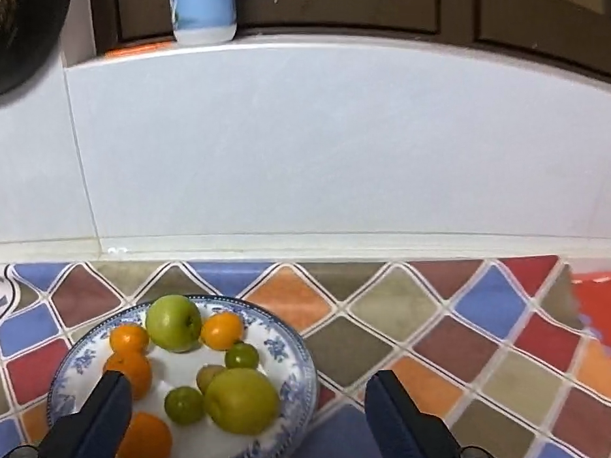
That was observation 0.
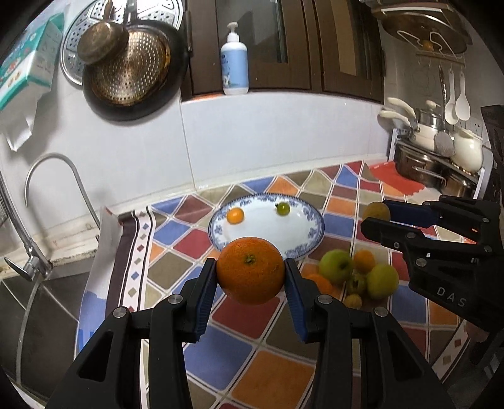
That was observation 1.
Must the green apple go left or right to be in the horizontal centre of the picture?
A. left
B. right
A. left
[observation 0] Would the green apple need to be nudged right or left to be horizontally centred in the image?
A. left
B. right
B. right
